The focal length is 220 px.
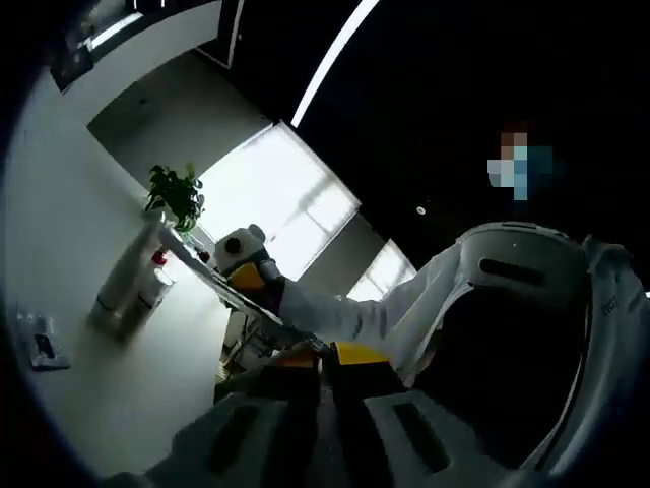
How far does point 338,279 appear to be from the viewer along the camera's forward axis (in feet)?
9.390

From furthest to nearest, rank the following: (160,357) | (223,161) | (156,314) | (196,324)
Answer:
(223,161), (196,324), (156,314), (160,357)

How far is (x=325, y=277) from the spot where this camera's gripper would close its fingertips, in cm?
268.3

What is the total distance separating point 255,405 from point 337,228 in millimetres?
2936

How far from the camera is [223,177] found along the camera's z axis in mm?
2379

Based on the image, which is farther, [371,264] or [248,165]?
[371,264]

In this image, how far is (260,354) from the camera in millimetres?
2071

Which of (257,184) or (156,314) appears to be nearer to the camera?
(156,314)

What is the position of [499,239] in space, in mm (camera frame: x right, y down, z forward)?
(167, -5, 161)

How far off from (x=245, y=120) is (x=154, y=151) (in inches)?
52.54

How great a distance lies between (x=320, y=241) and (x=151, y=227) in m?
2.683

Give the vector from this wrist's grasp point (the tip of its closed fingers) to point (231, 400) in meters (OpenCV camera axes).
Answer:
(-0.031, 0.003, -0.071)

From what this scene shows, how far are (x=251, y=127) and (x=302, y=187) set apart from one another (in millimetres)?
1147

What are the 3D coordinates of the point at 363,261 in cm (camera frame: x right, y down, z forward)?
(49.6, 25.1, 305.4)

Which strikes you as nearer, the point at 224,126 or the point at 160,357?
the point at 160,357

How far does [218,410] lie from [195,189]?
3.793 feet

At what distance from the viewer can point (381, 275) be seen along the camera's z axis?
10.438 feet

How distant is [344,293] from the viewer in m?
2.881

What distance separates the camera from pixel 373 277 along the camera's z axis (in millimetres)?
3106

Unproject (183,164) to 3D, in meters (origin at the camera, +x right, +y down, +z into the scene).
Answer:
(-1.797, -0.989, 2.076)

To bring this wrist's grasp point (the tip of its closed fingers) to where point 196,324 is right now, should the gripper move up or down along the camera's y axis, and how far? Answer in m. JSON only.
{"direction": "down", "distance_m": 0.152}

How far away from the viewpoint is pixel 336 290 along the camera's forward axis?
111.59 inches

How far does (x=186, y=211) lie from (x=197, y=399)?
3.126 feet

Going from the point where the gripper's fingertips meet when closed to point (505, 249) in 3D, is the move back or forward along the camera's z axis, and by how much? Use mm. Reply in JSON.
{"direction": "forward", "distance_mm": 29}

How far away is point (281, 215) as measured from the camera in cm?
266.4

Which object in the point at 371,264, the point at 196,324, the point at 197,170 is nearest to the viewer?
the point at 196,324

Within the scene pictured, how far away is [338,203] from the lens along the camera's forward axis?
3.024 meters
